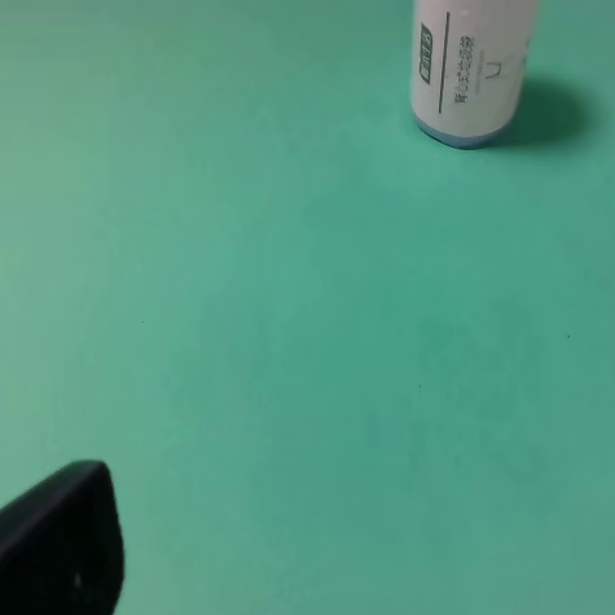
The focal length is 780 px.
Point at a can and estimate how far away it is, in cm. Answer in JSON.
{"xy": [470, 42], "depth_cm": 40.7}
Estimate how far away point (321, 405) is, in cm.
37.6
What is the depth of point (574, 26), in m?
0.533
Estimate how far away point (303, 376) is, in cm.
38.4
